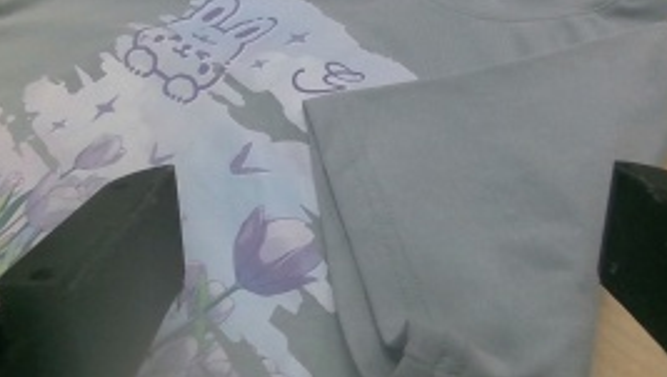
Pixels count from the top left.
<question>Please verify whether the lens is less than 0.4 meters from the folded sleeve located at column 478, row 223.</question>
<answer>yes</answer>
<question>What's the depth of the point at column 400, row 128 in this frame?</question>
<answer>roughly 22.5 centimeters</answer>
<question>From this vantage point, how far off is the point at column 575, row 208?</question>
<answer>roughly 19.3 centimeters</answer>
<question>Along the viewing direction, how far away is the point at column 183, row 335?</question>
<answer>roughly 19.0 centimeters</answer>
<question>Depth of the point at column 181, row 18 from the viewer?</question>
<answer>roughly 28.9 centimeters</answer>
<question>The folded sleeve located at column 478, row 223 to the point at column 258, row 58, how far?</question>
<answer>roughly 13.2 centimeters</answer>
